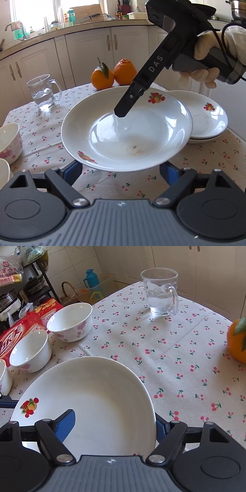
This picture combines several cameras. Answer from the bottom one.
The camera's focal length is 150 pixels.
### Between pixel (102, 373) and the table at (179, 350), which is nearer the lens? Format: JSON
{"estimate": "pixel (102, 373)"}

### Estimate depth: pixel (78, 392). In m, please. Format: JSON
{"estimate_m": 0.168}

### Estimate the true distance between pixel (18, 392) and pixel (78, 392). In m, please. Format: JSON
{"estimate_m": 0.227}

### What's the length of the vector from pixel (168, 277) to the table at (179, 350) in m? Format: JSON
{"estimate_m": 0.170}

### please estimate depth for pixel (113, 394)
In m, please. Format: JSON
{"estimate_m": 0.151}

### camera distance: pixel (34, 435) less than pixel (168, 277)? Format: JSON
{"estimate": true}

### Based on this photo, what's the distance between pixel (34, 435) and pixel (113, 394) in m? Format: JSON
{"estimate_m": 0.086}

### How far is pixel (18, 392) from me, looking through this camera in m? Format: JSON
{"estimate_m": 0.294}

